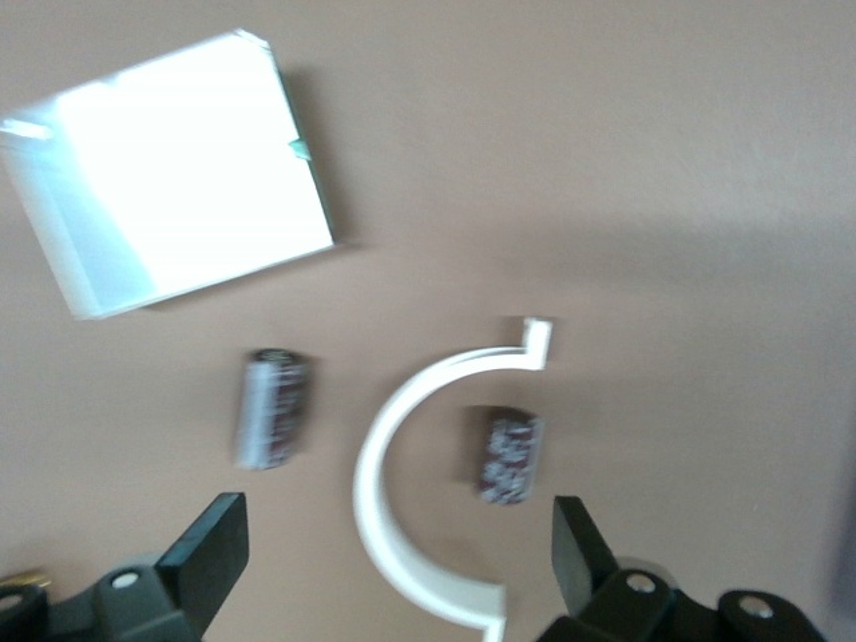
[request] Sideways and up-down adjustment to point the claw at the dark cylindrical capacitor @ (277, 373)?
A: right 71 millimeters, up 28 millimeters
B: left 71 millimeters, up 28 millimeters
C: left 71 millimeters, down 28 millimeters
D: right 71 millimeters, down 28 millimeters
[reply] B
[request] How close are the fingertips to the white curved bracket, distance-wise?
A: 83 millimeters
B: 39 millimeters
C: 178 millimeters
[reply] C
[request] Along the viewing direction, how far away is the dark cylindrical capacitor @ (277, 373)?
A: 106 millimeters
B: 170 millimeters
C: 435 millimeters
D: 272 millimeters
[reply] D
